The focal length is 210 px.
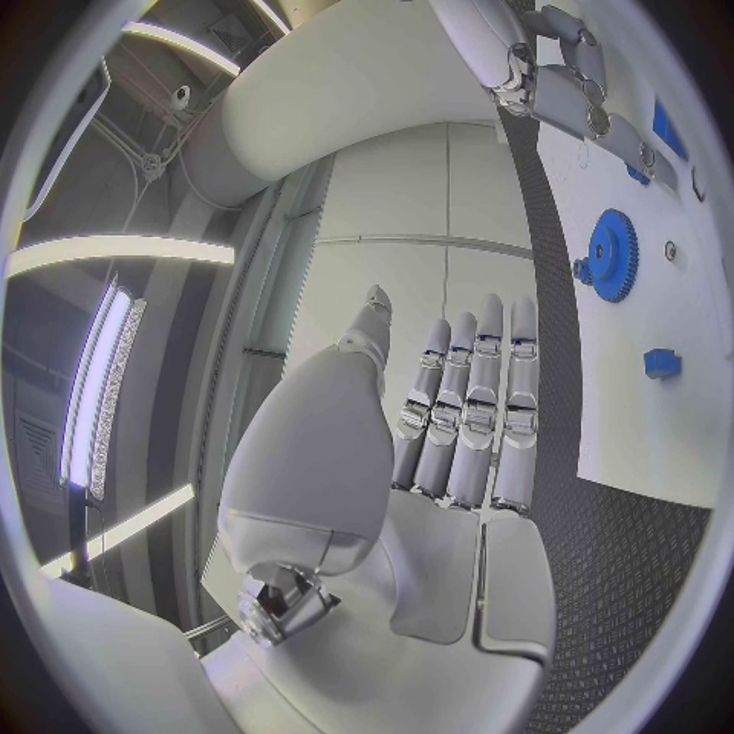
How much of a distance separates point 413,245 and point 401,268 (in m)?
0.115

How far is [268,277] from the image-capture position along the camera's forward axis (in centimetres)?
159.5

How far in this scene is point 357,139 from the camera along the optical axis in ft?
3.441

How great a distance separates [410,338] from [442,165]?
84.5 cm

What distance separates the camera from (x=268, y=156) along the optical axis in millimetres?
1061

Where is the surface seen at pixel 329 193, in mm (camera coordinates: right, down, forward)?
(-267, -923, 1172)

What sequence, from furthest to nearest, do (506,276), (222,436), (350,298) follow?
(222,436), (350,298), (506,276)

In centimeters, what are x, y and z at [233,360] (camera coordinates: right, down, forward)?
(-109.0, -5.6, 144.8)

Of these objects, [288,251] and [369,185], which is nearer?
[369,185]

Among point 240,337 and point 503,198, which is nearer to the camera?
point 503,198

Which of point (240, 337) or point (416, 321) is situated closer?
point (416, 321)

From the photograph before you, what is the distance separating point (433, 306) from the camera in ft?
2.836

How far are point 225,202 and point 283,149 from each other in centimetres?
76.7

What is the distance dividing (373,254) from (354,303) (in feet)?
0.754

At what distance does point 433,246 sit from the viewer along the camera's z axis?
89.3cm

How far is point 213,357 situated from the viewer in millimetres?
1279

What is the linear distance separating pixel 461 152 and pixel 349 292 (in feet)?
3.128

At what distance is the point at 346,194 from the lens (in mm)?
1120

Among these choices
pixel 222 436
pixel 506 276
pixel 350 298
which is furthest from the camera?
pixel 222 436

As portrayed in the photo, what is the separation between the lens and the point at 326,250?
1.111 m

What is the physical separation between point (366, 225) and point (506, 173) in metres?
0.830

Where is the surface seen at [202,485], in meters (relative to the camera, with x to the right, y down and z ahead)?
(-1.332, 0.743, 1.235)

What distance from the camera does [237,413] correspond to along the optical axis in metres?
1.487
